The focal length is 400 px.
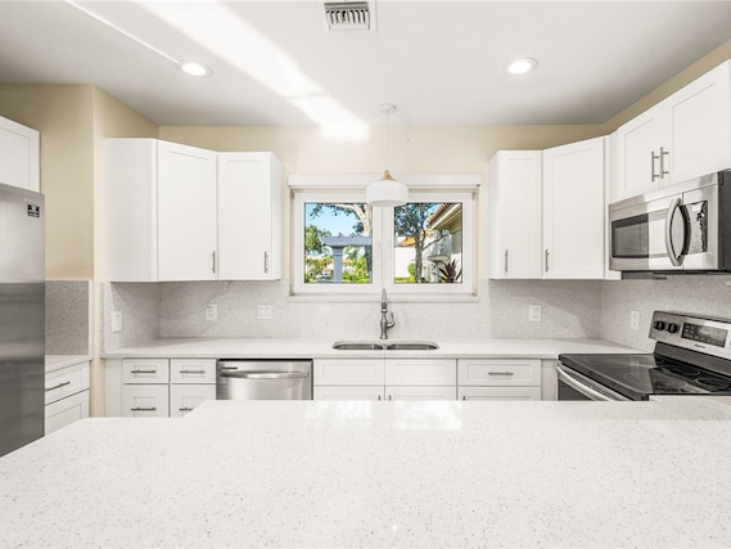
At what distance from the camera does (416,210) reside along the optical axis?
313 cm

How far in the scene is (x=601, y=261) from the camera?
2.39m

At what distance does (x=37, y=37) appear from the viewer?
196cm

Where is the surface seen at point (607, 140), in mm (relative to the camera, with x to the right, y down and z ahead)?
(1443, -797, 2367)

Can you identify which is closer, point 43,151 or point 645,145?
point 645,145

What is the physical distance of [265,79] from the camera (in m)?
2.30

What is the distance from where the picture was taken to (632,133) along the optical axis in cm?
212

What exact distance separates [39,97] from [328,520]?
3015mm

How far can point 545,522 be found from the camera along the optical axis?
1.53 ft

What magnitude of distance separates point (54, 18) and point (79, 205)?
100 cm

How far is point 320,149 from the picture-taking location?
3.03 metres

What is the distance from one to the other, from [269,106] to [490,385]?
88.8 inches

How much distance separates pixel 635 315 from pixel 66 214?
140 inches

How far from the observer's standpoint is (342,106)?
2.65 metres

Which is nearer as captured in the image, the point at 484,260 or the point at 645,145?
the point at 645,145

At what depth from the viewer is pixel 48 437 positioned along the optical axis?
0.75m

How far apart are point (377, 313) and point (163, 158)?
1.74 m

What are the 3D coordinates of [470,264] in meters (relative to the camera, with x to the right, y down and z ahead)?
(0.81, -0.08, 3.06)

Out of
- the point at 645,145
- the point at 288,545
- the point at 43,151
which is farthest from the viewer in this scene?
the point at 43,151

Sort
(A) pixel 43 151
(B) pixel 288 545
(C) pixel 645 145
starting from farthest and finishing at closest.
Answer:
(A) pixel 43 151 > (C) pixel 645 145 > (B) pixel 288 545

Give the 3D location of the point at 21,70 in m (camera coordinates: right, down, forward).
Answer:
(-1.89, -1.12, 2.27)

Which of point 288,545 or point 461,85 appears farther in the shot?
point 461,85

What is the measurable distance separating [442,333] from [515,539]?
102 inches
